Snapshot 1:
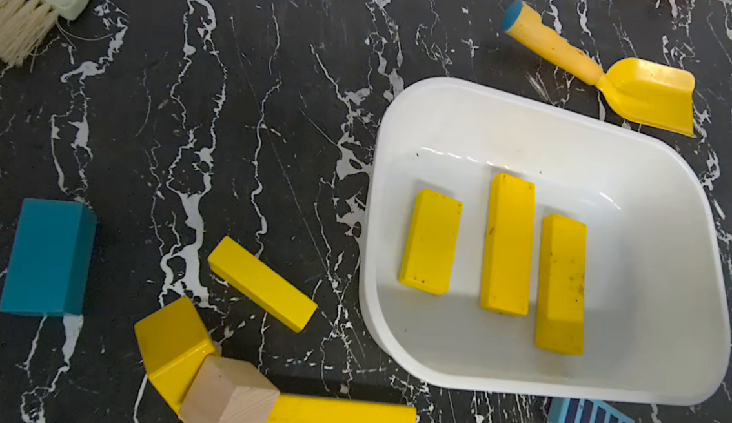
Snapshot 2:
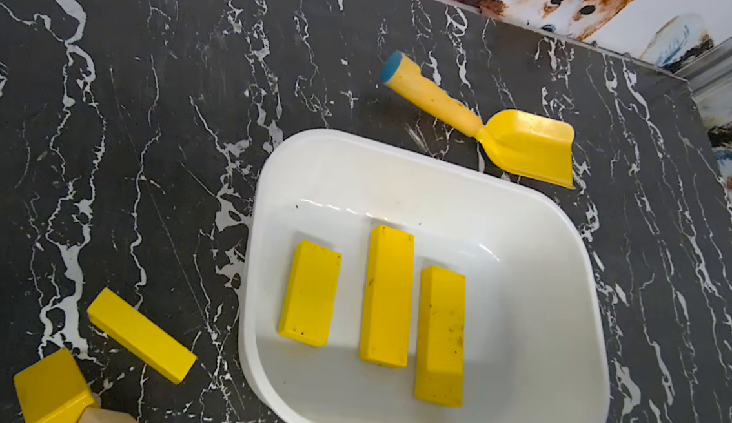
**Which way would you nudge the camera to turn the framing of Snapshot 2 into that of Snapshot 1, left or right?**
left

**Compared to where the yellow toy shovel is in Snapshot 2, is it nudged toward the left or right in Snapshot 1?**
right

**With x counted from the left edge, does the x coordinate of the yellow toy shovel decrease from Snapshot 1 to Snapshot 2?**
yes

